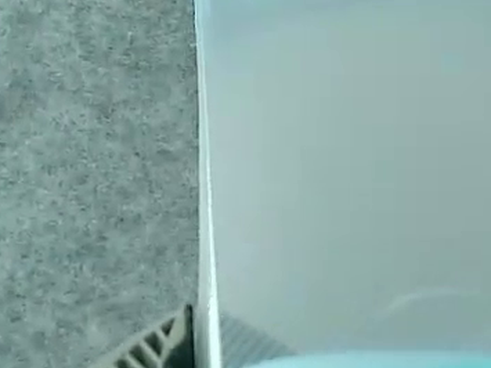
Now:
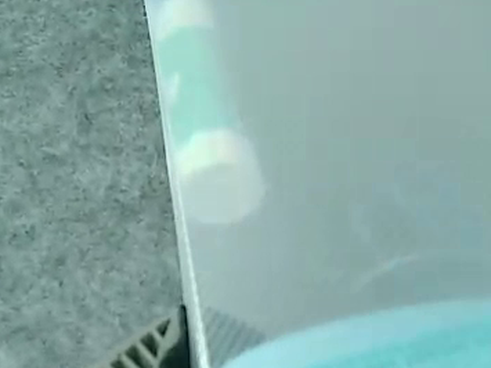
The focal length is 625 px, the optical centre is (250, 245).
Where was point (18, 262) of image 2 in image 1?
[121, 245]
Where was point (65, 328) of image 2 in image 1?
[155, 316]
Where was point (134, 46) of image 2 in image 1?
hidden
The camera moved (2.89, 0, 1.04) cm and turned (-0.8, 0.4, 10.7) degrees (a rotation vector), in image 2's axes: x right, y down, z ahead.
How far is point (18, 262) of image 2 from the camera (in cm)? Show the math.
Match in image 1: (121, 245)
Lens distortion: small
Without the rotation = (121, 245) rotated by (0.8, -0.4, -10.7) degrees = (118, 261)
Parallax in x = 118 − 18 = 100 px
Pixels from centre = 118 − 250 = -132 px
Depth = (focal length × move right − pixels from centre × move ahead) ÷ parallax = (625 × 2.89 − (-132) × 1.04) ÷ 100 = (1806.25 − (-137.28)) ÷ 100 = 1943.53 ÷ 100 = 19.4 cm
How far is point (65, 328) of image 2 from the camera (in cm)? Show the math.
Match in image 1: (155, 316)
Lens distortion: small
Without the rotation = (155, 316) rotated by (0.8, -0.4, -10.7) degrees = (165, 324)
Parallax in x = 165 − 65 = 100 px
Pixels from centre = 165 − 250 = -85 px
Depth = (focal length × move right − pixels from centre × move ahead) ÷ parallax = (625 × 2.89 − (-85) × 1.04) ÷ 100 = (1806.25 − (-88.4)) ÷ 100 = 1894.65 ÷ 100 = 18.9 cm
